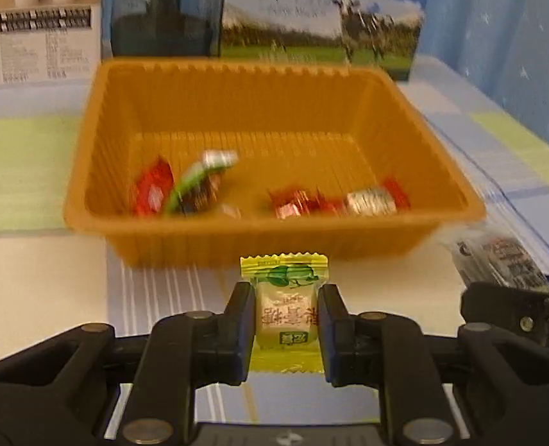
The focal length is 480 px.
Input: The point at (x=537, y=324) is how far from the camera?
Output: ~14.5 cm
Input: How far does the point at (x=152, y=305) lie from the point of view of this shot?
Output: ~29.5 cm
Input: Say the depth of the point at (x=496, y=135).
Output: ~55.2 cm
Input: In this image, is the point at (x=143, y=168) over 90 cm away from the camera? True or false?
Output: false
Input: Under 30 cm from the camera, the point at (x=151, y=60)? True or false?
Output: false
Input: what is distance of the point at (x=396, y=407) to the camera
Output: ~6.8 cm
